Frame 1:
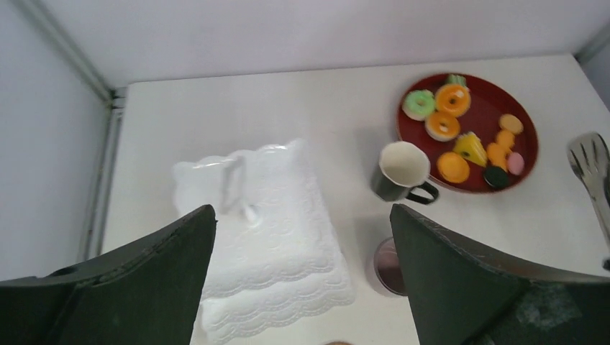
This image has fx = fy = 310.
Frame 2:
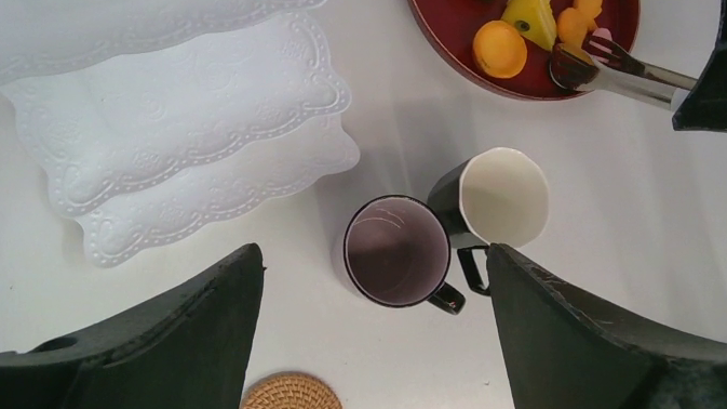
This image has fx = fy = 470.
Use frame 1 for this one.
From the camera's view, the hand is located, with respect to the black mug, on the left.
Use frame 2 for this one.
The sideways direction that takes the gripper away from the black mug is left.
